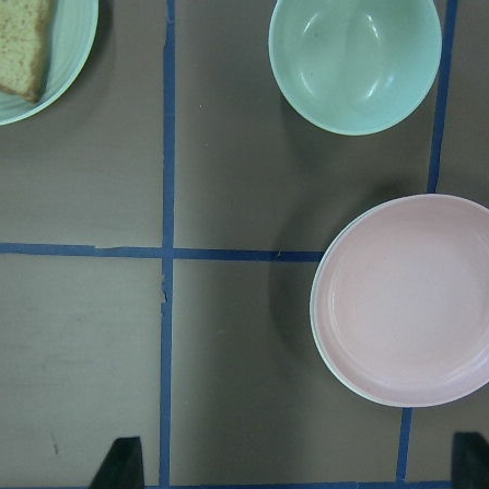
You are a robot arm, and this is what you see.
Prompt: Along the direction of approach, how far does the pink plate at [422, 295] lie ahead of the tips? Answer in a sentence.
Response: The axial distance from the jaws to the pink plate is 32.7 cm.

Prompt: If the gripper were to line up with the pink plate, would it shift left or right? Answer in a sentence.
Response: Horizontally, the pink plate is offset from the gripper to the right.

